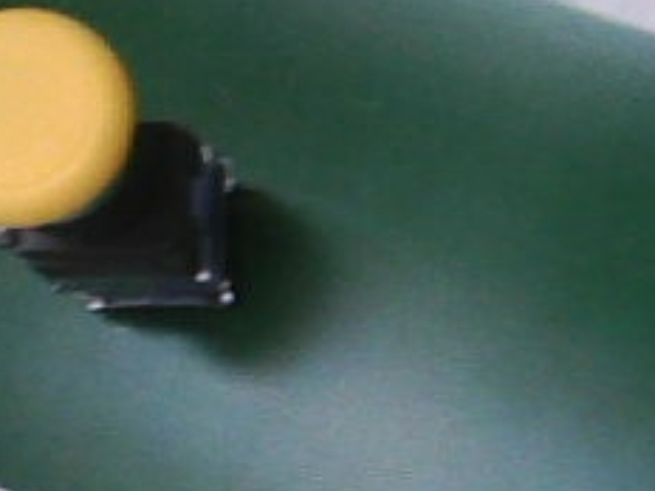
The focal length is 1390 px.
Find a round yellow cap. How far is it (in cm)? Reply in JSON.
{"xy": [21, 117], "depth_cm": 22.1}
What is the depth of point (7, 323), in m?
0.305
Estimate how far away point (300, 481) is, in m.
0.295
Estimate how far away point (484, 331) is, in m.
0.297
